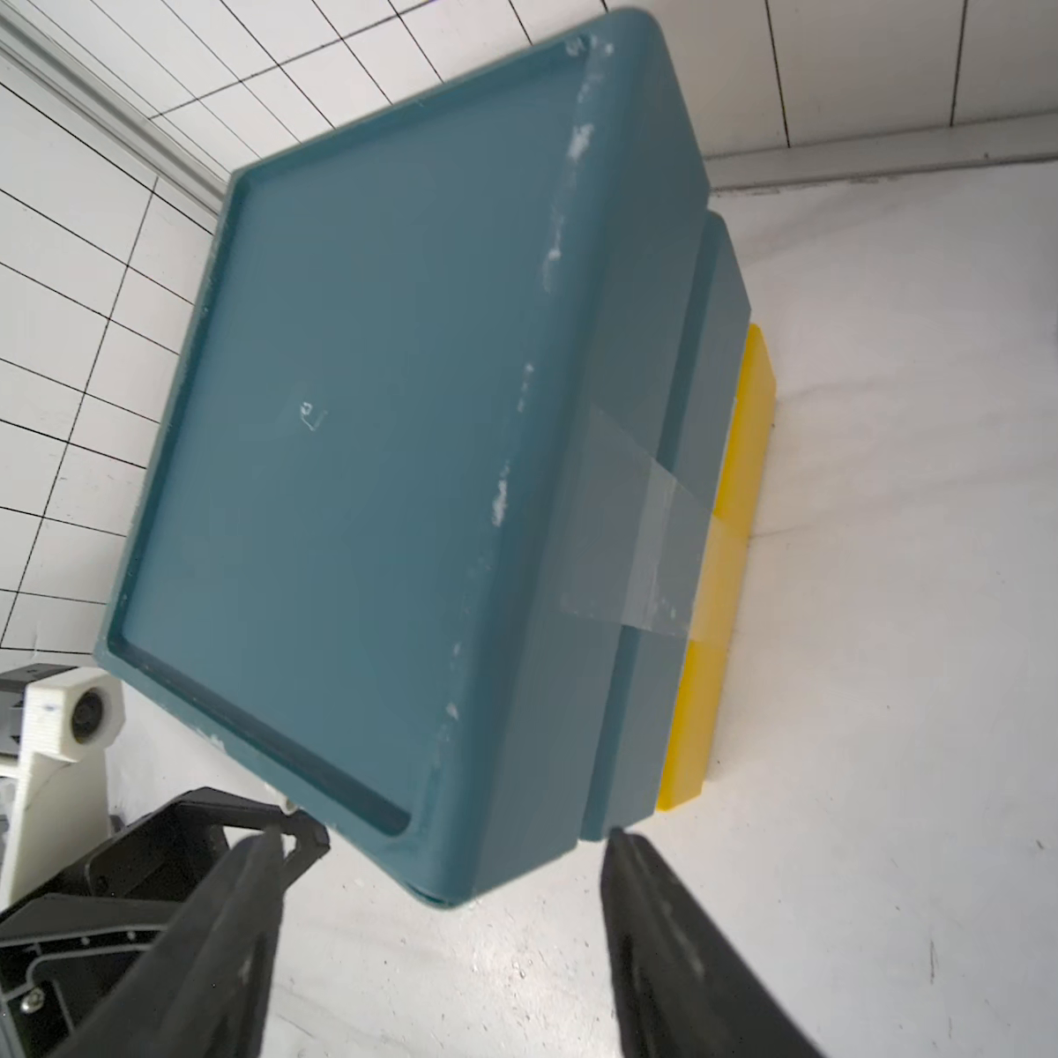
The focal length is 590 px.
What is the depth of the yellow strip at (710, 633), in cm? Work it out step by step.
Real span ≈ 20.6 cm
Edge pixels: (678, 804), (765, 344)
Span in pixels = sqrt((765 - 678)^2 + (804 - 344)^2) = 468 px
Distance from the camera = focal length * real span / span in pixels = 590 * 20.6 / 468 = 26.0 cm
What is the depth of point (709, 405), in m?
0.231
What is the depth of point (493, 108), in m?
0.175
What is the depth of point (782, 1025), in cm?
6.0
